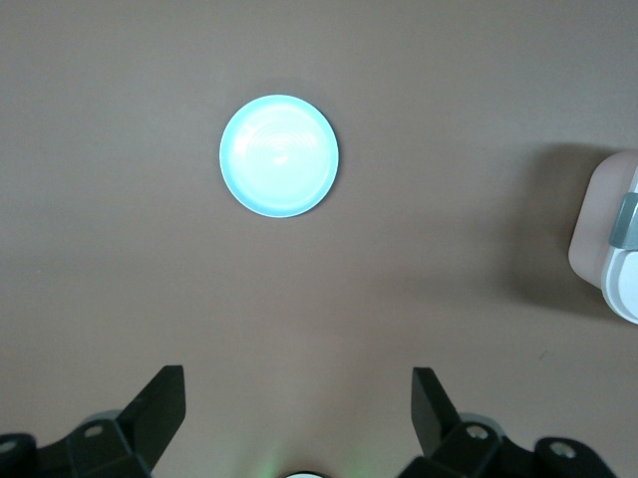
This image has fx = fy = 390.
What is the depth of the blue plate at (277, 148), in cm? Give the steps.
Physical size ≈ 18.6 cm
Edges: (278, 95), (278, 217)
Size in the image = 217 - 95 = 122 px
Distance = focal length × physical size / size in the image = 390 × 18.6 / 122 = 59.5 cm
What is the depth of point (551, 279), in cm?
61.0
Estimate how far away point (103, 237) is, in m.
0.661
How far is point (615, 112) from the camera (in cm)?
55.7
